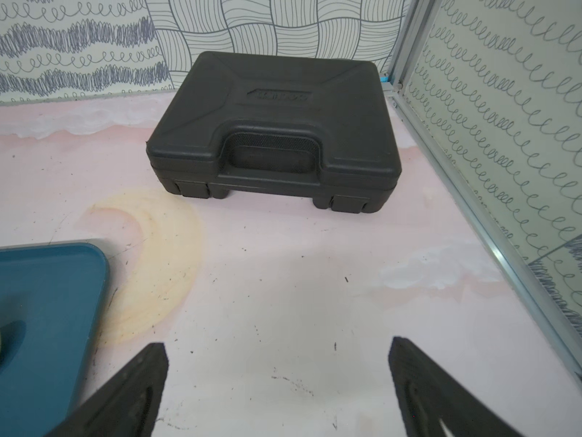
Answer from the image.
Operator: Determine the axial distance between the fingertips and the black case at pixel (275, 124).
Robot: ~18.7 cm
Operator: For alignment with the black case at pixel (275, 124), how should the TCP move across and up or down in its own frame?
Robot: left 0.1 cm, up 5.5 cm
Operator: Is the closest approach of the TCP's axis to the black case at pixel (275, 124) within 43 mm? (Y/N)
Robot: N
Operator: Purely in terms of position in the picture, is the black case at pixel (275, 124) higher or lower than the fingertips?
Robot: higher
